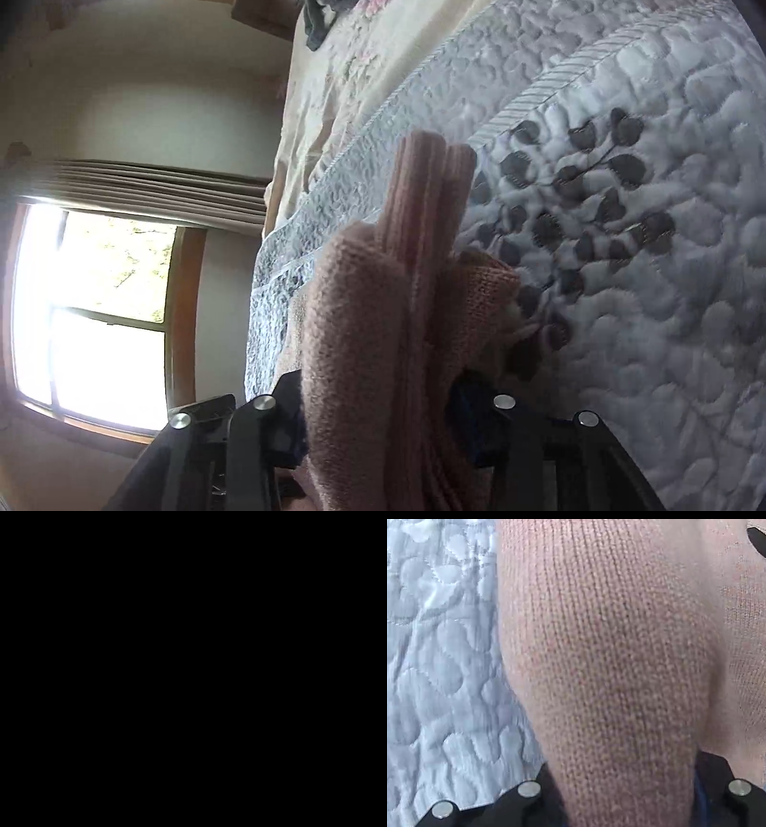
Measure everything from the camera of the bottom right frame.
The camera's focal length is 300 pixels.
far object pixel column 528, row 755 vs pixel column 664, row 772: pixel column 528, row 755
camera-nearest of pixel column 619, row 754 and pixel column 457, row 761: pixel column 619, row 754
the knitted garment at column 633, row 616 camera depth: 9.5 cm
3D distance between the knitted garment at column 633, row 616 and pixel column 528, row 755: 9.8 cm
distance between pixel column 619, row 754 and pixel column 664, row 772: 1.6 cm
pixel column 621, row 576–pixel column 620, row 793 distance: 7.2 cm
